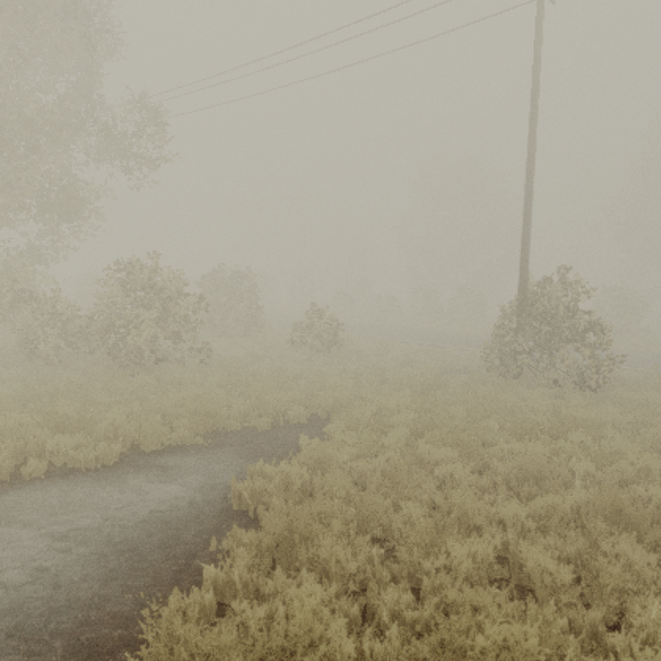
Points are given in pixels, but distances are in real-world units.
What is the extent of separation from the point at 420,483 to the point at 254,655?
4.15m

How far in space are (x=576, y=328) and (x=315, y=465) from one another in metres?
10.1

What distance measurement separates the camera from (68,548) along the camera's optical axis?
600cm

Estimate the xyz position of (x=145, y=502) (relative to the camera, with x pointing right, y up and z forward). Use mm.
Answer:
(-2634, -2448, 7245)

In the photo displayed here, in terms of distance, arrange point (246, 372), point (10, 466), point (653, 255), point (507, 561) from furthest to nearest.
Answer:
point (653, 255)
point (246, 372)
point (10, 466)
point (507, 561)

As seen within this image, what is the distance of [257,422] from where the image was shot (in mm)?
10603

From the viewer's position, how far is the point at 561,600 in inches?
193

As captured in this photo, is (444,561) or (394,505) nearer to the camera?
(444,561)

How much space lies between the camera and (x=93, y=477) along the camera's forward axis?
7.96m

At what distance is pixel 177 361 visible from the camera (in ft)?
52.2

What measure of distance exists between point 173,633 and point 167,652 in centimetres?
18

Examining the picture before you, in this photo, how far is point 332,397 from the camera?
39.4ft

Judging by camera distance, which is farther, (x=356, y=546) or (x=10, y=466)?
(x=10, y=466)

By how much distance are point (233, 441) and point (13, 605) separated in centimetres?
510

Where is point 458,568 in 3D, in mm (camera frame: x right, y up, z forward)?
(1270, -2358, 5035)

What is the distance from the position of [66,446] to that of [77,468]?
42 centimetres

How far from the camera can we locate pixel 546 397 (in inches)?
531

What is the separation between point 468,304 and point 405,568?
110ft

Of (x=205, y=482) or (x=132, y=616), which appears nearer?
(x=132, y=616)

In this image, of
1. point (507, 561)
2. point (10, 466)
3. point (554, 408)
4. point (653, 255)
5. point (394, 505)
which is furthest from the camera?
point (653, 255)

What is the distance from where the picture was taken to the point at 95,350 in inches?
611

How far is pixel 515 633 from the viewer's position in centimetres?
380
